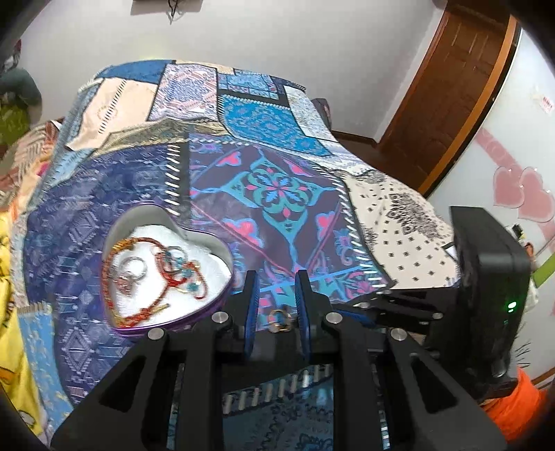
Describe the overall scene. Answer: A colorful patchwork quilt, mostly blue with floral and patterned patches, covers a large surface in a room with pale walls. An open container holding beaded jewelry rests on it, and a black gripper reaches in from the lower right. A brown door and pink heart shapes on the wall are visible in the background.
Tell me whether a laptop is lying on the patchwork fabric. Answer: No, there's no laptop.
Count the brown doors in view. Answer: There is one brown door.
Depth to the purple heart-shaped tin seen at [208, 244], please. Give it in cm. Answer: The depth is 15.4 centimetres.
